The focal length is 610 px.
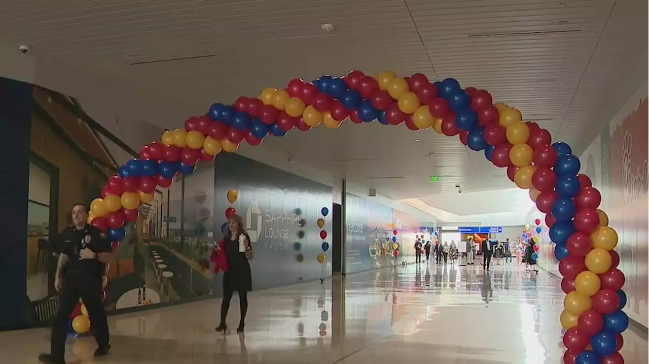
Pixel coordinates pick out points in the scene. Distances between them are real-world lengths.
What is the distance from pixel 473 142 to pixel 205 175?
702 centimetres

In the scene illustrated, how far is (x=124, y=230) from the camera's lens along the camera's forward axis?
6.54 m

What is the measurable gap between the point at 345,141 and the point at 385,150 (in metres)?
1.53

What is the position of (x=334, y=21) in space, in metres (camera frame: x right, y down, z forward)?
(0.10, -1.60, 6.05)

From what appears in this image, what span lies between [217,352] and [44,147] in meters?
3.66

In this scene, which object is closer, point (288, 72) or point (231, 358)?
point (231, 358)

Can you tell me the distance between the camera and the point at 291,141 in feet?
42.8

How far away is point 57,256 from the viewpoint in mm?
7660

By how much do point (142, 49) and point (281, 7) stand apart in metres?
2.15

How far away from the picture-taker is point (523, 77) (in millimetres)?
8125

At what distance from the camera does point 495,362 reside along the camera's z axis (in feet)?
17.7

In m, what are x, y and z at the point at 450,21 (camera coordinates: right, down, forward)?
(1.26, -1.61, 6.09)

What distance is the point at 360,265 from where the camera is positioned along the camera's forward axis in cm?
2291

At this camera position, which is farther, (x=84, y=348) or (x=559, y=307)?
(x=559, y=307)

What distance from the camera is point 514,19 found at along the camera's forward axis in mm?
6043

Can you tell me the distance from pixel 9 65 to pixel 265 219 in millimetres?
7623

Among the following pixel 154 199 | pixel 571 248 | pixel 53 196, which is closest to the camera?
pixel 571 248

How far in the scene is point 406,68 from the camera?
772 centimetres

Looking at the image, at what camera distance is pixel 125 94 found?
9.09m

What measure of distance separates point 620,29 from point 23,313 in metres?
7.36

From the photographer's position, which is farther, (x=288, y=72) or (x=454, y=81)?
(x=288, y=72)

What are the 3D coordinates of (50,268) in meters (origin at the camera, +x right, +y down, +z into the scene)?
(-3.42, 1.08, 7.61)

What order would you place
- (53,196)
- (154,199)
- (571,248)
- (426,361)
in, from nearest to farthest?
(571,248) → (426,361) → (53,196) → (154,199)
